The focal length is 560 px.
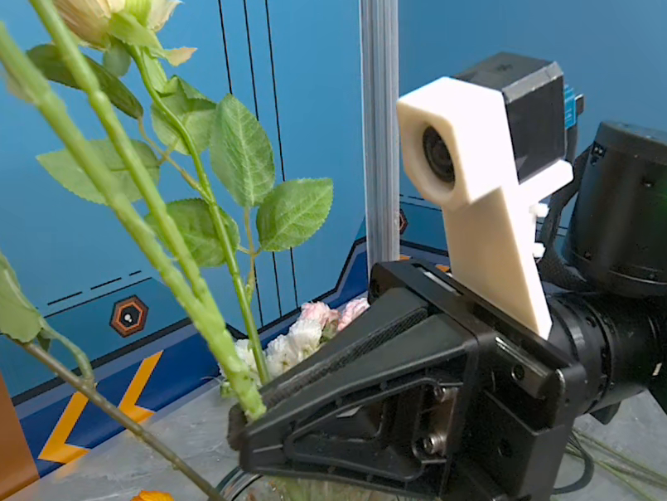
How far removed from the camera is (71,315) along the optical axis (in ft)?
2.127

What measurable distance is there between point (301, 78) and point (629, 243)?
2.212 feet

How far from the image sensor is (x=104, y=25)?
1.000ft

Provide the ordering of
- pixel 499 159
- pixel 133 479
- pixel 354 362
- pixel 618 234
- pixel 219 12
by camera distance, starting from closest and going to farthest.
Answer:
pixel 499 159 < pixel 354 362 < pixel 618 234 < pixel 133 479 < pixel 219 12

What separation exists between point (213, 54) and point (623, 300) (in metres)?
0.604

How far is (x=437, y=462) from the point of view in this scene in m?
0.194

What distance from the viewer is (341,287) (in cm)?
98.2

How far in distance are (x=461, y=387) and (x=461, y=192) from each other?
63mm

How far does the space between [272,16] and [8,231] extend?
396 millimetres

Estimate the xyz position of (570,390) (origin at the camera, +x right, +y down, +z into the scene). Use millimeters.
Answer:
(78, 43, 170)

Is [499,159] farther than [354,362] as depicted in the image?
No

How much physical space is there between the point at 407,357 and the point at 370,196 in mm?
814

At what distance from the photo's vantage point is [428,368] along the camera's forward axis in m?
0.181

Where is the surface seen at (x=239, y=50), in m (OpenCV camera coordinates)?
(-0.107, -0.226, 0.752)

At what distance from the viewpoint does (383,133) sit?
3.088 ft

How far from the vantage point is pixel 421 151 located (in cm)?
18.1

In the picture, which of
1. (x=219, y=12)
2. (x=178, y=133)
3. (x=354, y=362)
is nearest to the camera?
(x=354, y=362)

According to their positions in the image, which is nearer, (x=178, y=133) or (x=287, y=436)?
(x=287, y=436)

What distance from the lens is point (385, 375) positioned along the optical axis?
178 millimetres

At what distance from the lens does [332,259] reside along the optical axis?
951 mm

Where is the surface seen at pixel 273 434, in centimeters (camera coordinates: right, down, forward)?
(-1.8, 5.4, 17.5)

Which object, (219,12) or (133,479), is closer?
(133,479)

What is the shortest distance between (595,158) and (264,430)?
16.9 cm
